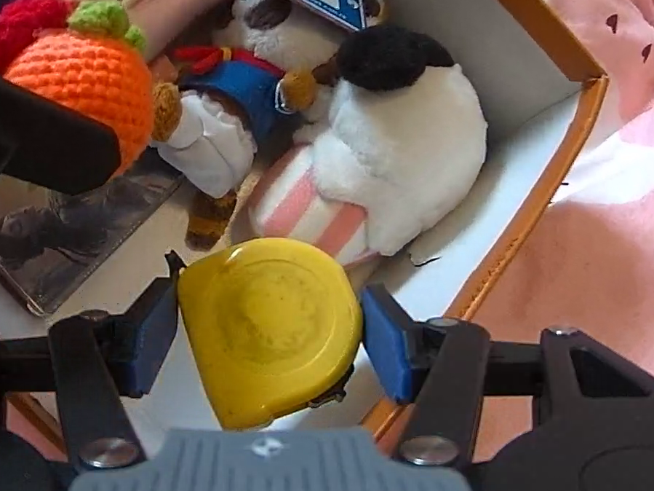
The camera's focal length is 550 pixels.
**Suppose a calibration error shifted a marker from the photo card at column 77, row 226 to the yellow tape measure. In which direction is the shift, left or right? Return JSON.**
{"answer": "right"}

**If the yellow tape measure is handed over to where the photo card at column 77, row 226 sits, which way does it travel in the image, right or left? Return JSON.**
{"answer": "left"}

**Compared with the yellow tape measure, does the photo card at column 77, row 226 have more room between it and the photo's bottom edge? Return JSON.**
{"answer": "yes"}

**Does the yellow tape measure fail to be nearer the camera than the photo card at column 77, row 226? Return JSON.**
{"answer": "no"}

